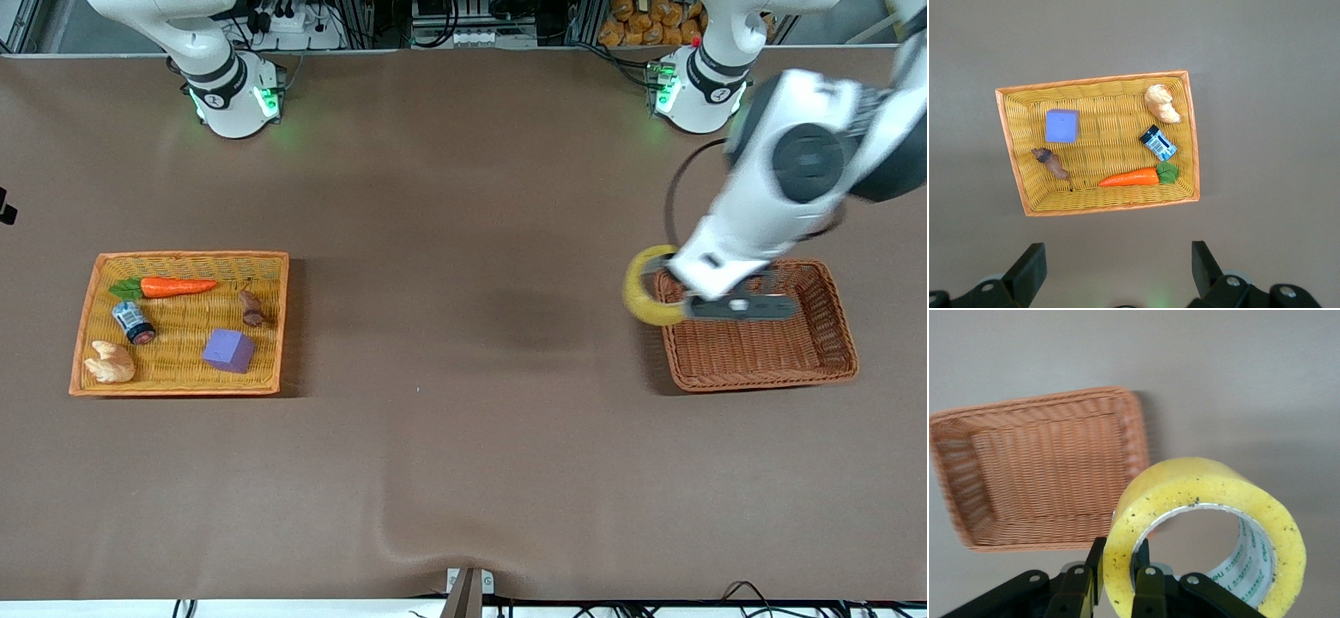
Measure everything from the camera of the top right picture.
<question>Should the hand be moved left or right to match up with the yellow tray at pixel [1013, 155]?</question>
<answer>left</answer>
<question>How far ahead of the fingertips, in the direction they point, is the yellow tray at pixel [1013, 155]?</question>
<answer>35.8 centimetres</answer>
